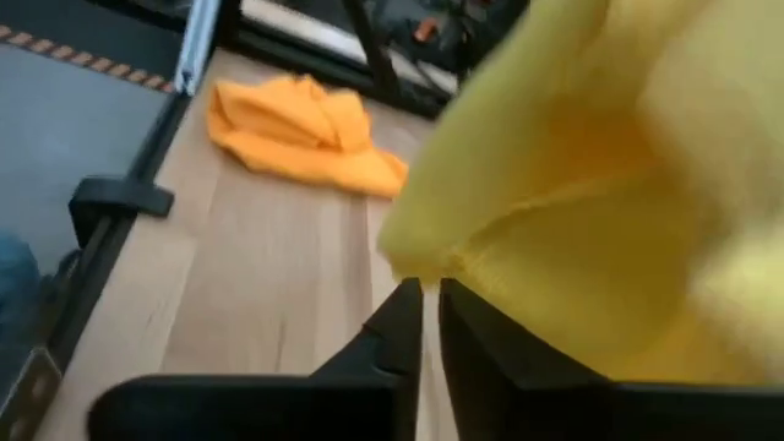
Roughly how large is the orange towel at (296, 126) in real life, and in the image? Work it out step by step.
True size ≈ 15.9 cm
Edge pixels: (208, 107), (372, 143)
Apparent size = √((372 − 208)² + (143 − 107)²) = 168 px
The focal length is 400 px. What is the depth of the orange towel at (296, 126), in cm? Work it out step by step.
Distance from the camera = focal length × true size ÷ apparent size = 400 × 15.9 ÷ 168 = 37.9 cm
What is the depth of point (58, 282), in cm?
23.5
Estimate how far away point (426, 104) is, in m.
0.559
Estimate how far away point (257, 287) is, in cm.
29.1
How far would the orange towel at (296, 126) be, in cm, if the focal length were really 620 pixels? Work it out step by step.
Distance from the camera = focal length × true size ÷ apparent size = 620 × 15.9 ÷ 168 = 58.7 cm
